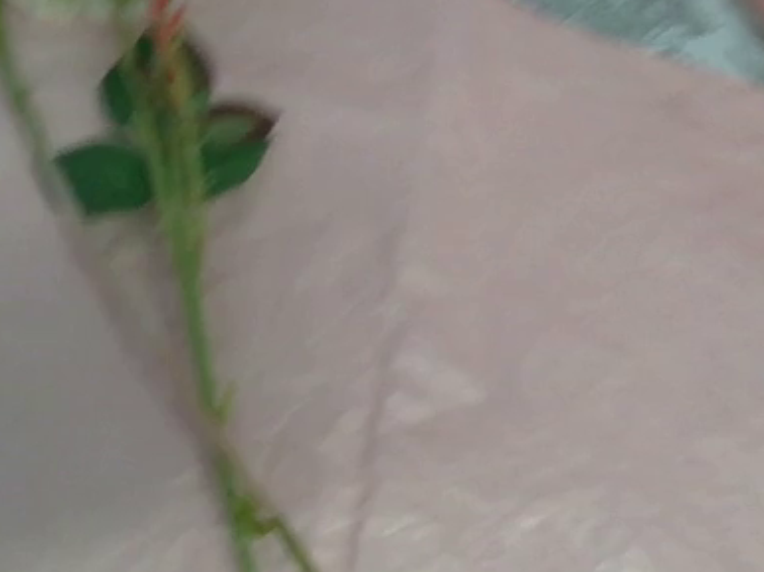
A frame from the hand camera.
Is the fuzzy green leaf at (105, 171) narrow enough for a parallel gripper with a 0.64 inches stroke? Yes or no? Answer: no
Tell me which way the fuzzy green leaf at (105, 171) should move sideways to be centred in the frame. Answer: right
